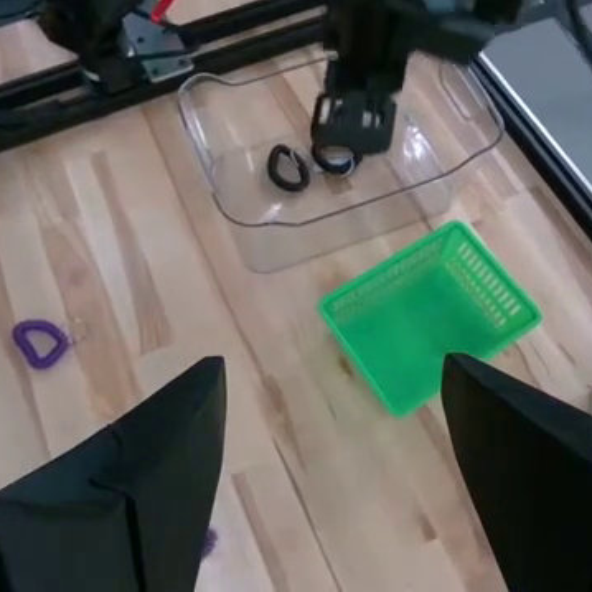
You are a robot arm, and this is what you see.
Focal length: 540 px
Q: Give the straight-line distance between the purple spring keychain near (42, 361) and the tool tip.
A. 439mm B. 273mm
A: A.
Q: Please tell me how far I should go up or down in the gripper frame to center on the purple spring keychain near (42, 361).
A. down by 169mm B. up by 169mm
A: A.
